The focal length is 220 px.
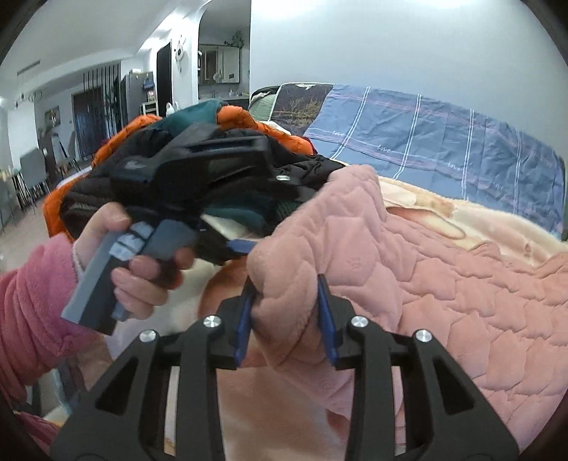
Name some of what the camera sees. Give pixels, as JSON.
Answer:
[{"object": "pink quilted garment", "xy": [443, 283]}]

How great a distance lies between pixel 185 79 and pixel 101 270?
367.3cm

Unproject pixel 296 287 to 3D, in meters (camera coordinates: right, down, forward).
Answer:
(0.007, 0.028, 0.100)

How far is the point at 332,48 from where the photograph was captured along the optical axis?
3.590 feet

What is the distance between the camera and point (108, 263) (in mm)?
116

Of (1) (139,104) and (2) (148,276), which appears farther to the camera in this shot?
(1) (139,104)

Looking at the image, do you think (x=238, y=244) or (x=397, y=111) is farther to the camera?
(x=397, y=111)

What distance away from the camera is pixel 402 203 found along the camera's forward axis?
50.4 centimetres

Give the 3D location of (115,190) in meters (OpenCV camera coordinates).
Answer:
(-0.124, -0.027, 0.128)

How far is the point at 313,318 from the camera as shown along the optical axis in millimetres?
98

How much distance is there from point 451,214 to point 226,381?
56.8cm

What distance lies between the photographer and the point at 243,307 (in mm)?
89

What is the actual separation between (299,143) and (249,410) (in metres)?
0.627

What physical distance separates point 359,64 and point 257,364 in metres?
1.509

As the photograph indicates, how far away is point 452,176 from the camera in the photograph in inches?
27.43

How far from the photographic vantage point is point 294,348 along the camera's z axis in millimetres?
96

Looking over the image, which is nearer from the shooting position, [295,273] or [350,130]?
[295,273]

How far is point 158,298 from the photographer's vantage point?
0.138 meters
